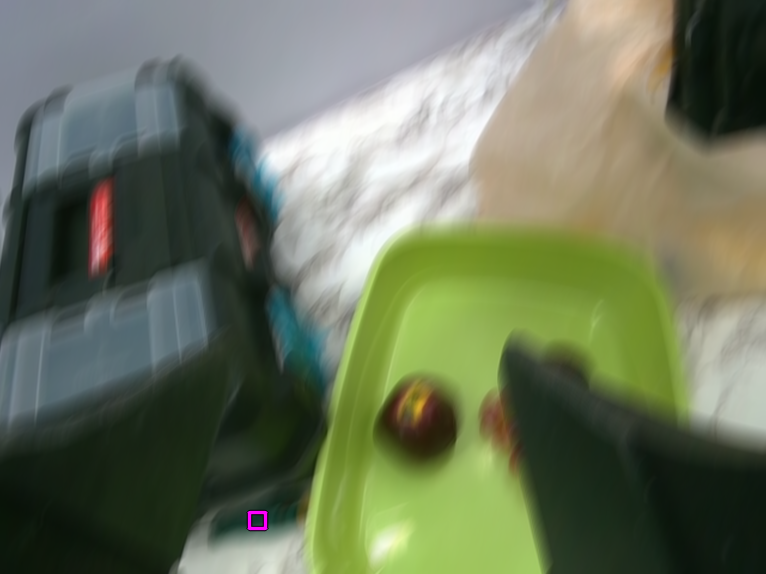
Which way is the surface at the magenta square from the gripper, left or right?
left
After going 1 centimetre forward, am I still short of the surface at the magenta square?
yep
